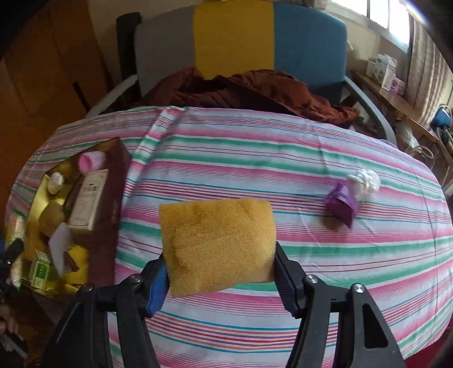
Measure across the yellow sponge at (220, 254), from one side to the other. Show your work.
Actual size: about 5.4 cm
Edge pixels: (214, 199), (225, 289)
Apparent size = sqrt((225 - 214)^2 + (289 - 199)^2) = 91 px
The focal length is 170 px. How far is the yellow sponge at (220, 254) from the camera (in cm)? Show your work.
Depth = focal length * actual size / apparent size = 170 * 5.4 / 91 = 10.1 cm
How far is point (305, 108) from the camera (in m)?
0.394
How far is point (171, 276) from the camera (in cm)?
9.1
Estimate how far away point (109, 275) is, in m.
0.177
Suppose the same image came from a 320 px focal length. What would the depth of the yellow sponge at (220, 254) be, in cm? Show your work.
Depth = focal length * actual size / apparent size = 320 * 5.4 / 91 = 19.0 cm
